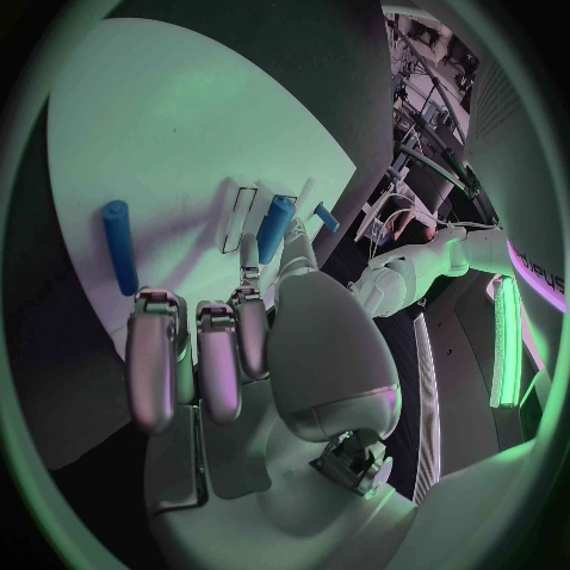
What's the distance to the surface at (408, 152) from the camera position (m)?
0.435m.
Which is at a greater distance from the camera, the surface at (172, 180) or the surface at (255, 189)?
The surface at (255, 189).
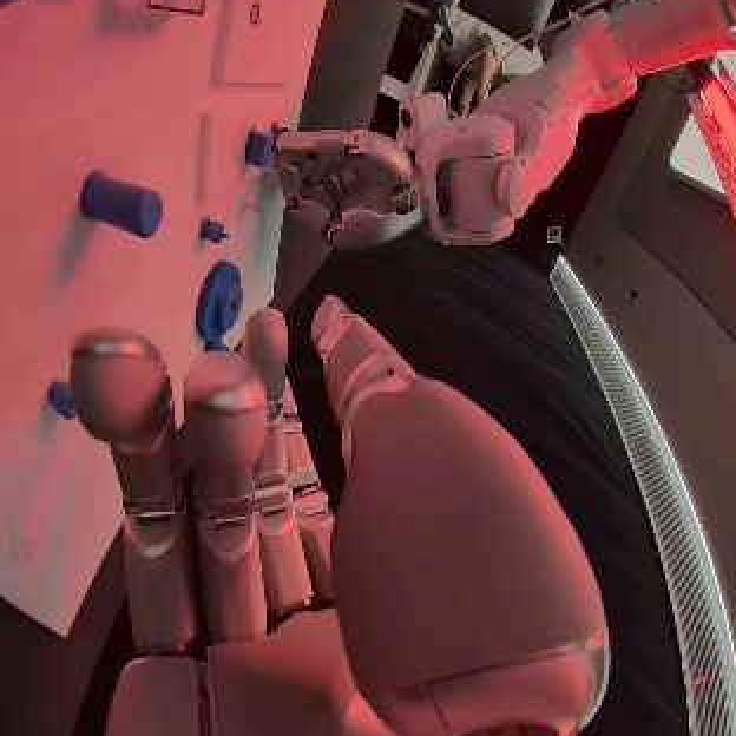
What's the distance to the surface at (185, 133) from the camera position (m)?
0.161m.
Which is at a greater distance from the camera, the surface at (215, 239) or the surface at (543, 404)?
The surface at (543, 404).
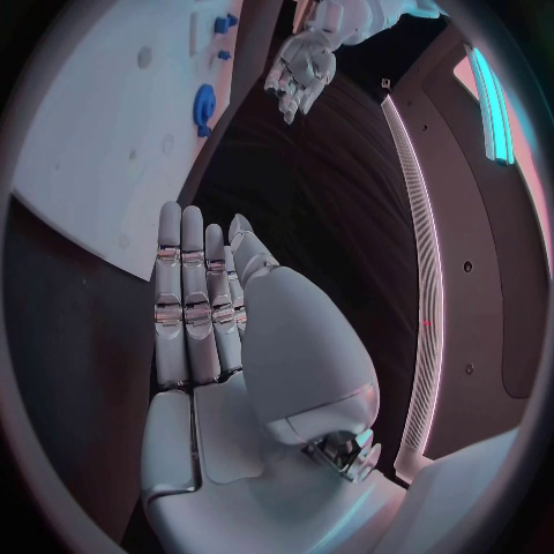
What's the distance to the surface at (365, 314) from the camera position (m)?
0.765m.
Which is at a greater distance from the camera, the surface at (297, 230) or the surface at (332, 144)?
The surface at (332, 144).
